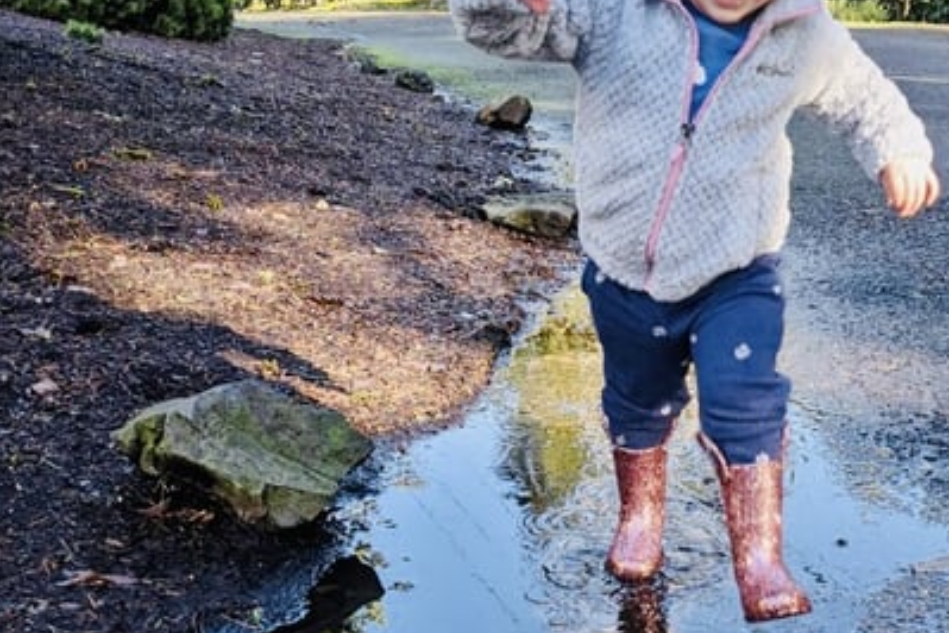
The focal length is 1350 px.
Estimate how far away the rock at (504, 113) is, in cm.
931.2
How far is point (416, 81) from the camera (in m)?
11.180
